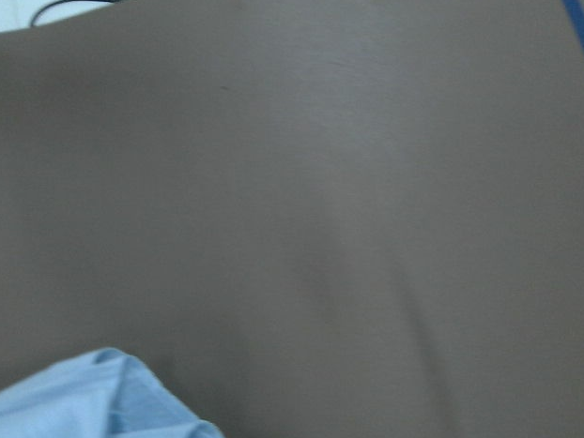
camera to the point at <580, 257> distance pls 23.4 cm
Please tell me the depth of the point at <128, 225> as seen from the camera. 25.3 cm
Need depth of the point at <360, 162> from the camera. 25.2 cm
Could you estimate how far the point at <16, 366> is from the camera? 24.3 cm
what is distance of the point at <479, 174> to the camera 24.6 cm
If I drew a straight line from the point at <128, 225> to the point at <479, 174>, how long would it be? 20.4 cm
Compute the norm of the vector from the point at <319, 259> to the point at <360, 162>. 6.1 cm
